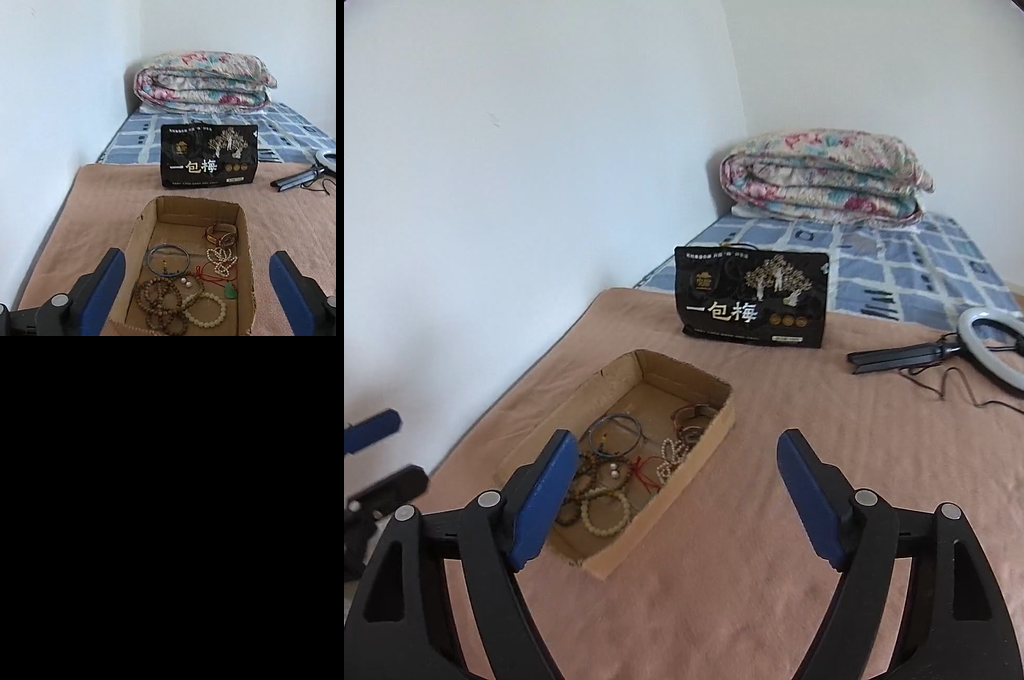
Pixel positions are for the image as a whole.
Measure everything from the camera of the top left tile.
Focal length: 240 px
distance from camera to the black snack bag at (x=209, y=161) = 22 inches.
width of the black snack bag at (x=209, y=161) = 6 inches.
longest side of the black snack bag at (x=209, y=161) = 9 inches.
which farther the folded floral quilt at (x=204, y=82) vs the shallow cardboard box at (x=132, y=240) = The folded floral quilt.
